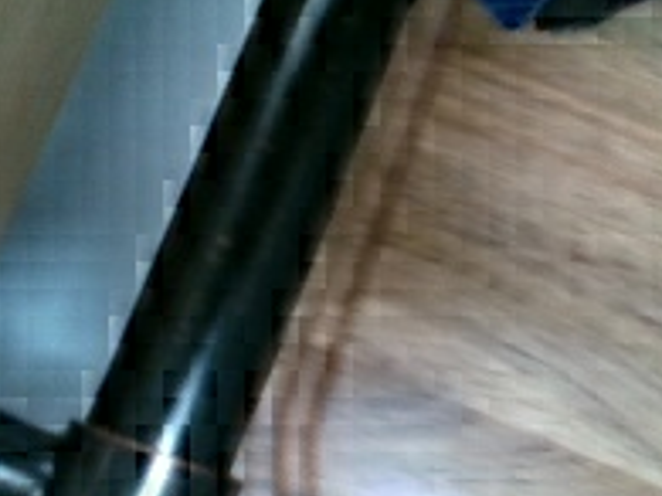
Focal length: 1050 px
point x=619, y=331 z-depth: 22 cm
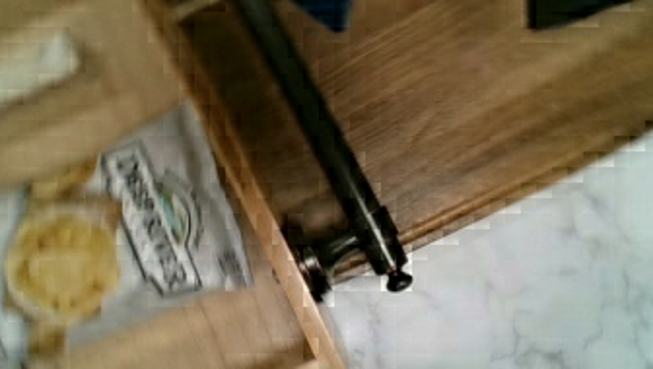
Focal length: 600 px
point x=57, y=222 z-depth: 37 cm
